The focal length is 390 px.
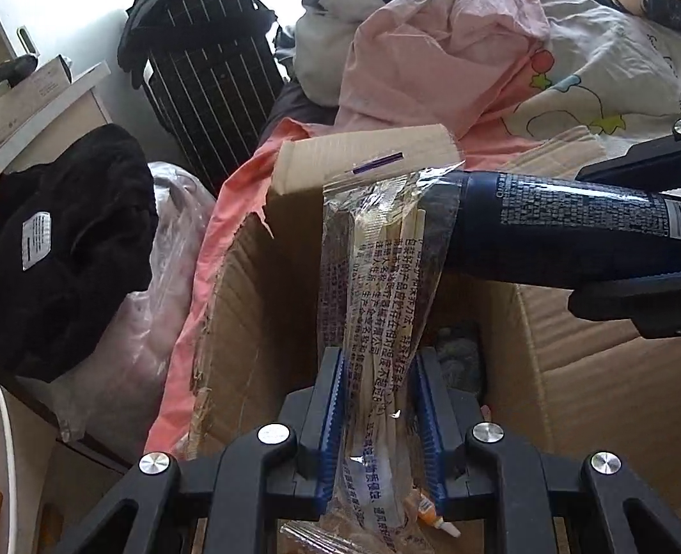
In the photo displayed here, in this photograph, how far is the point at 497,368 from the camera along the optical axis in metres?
0.238

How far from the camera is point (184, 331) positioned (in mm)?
389

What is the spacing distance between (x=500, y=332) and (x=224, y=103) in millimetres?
822

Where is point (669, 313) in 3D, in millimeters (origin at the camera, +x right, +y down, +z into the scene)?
(88, 11, 78)

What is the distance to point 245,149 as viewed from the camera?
2.985ft

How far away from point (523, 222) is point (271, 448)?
9.0 centimetres

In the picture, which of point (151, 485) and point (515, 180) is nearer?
point (151, 485)

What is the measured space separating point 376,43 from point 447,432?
0.556 m

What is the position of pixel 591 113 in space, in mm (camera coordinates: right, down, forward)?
(400, -262, 499)

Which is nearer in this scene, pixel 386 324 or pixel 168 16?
pixel 386 324

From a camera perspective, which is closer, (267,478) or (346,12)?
(267,478)

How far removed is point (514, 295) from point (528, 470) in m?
0.134

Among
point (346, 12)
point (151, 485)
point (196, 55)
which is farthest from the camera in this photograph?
point (196, 55)

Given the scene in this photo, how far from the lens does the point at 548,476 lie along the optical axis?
0.211 ft

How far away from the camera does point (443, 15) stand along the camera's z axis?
18.11 inches

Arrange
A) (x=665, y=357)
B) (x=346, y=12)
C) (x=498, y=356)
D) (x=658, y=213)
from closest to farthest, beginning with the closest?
(x=658, y=213)
(x=665, y=357)
(x=498, y=356)
(x=346, y=12)

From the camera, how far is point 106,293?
283 mm

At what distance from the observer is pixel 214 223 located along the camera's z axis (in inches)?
18.65

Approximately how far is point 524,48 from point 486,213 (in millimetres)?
563

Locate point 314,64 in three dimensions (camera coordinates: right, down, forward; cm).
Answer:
(-5.5, -38.8, 64.8)

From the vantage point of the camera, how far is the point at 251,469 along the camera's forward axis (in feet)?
0.224

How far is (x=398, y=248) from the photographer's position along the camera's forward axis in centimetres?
11.0

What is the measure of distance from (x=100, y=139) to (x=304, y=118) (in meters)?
0.381
